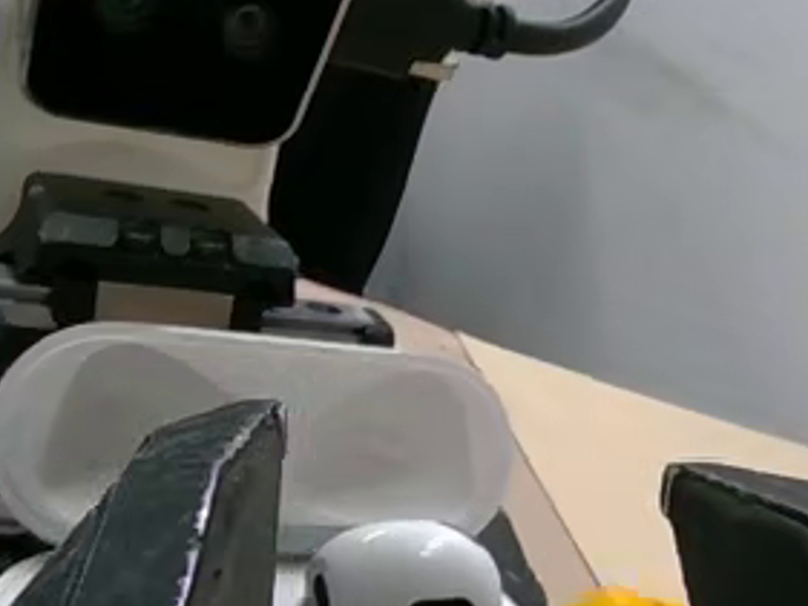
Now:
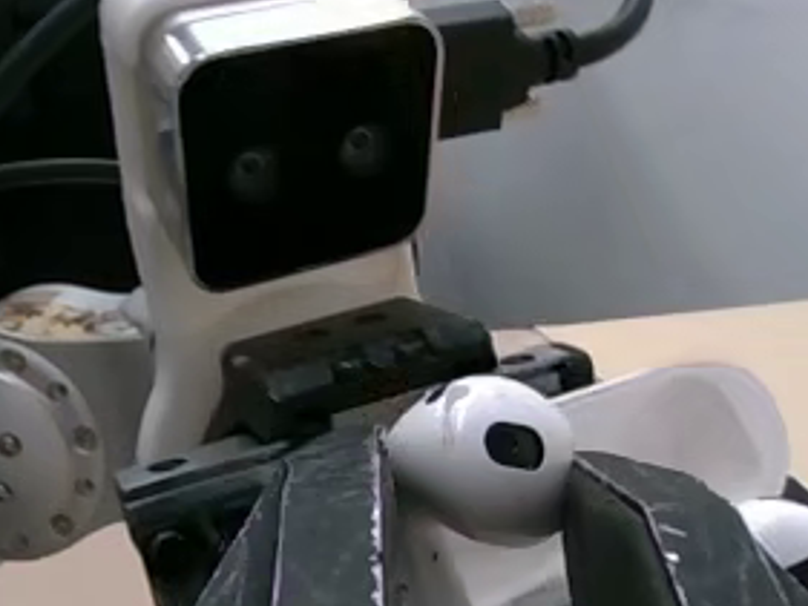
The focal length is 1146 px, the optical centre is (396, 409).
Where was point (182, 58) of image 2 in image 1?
moved
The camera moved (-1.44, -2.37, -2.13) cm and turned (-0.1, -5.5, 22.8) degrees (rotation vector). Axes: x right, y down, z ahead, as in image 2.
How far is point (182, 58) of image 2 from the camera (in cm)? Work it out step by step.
Same point in image 1: it moved, so can't triangulate
Estimated depth ~ 15.4 cm
